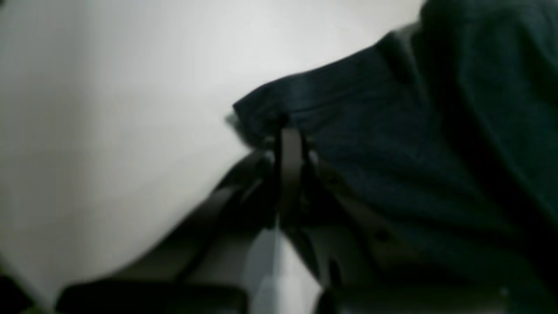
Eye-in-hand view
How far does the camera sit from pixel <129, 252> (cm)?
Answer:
About 11.7 centimeters.
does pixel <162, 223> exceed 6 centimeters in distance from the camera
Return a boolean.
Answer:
True
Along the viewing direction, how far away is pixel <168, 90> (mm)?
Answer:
About 133 millimeters.
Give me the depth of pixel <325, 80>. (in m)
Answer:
About 0.136 meters.
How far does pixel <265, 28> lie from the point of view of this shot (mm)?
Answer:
About 143 millimeters.
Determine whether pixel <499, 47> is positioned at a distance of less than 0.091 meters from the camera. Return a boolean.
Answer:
False
